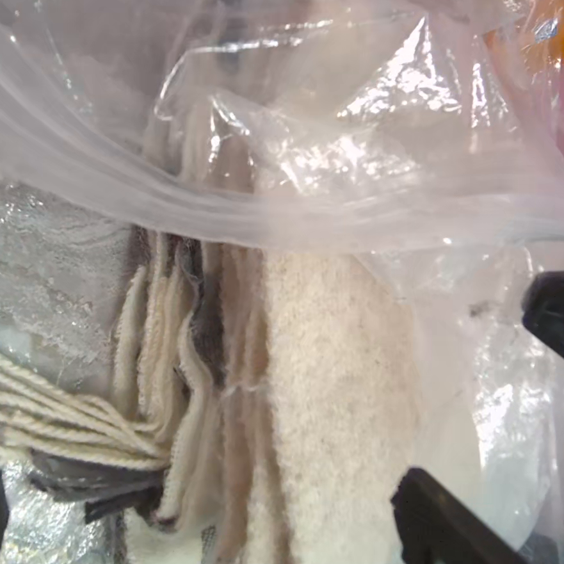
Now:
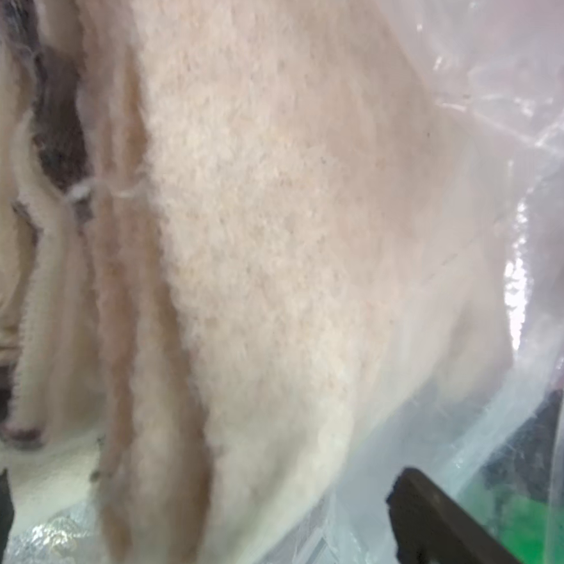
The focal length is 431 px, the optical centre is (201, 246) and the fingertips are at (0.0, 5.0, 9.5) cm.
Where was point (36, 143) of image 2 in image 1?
[192, 330]
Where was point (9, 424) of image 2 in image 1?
[158, 513]
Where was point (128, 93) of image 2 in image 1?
[258, 327]
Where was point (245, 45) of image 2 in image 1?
[329, 296]
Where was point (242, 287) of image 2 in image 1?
[318, 453]
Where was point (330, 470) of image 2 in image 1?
out of view
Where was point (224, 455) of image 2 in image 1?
out of view
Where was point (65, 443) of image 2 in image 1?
[189, 531]
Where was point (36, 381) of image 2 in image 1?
[178, 487]
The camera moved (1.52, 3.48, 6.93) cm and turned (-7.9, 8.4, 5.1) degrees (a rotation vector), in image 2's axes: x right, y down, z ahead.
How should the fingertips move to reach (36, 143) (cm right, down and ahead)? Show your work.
Same point in image 1: (192, 330)
Lens distortion: small, but non-square pixels can throw off triangulation
Estimated depth ≈ 12.1 cm
Right of the camera ≈ -4.7 cm
Down from the camera ≈ -2.7 cm
Offset = (right, down, depth) - fingertips = (-4.7, -2.7, 12.1) - (0.0, 5.0, 9.5) = (-4.7, -7.7, 2.6) cm
Between the fingers? no
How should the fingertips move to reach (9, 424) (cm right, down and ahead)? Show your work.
Same point in image 1: (158, 513)
Lens distortion: small
With the camera's turn undone = (158, 513) rotated by (7.9, -8.4, -5.1) degrees = (119, 447)
Parallax in x = 119 - 9 = 110 px
Pixels from centre = 119 - 201 = -82 px
Depth = (focal length · move right - pixels from centre · move ahead) / parallax = (431 · 1.52 - (-82) · 6.93) / 110 = (655.12 - (-568.26)) / 110 = 1223.38 / 110 = 11.1 cm
Right of the camera ≈ -5.0 cm
Down from the camera ≈ 4.3 cm
Offset = (right, down, depth) - fingertips = (-5.0, 4.3, 11.1) - (0.0, 5.0, 9.5) = (-5.0, -0.7, 1.6) cm
Between the fingers? no
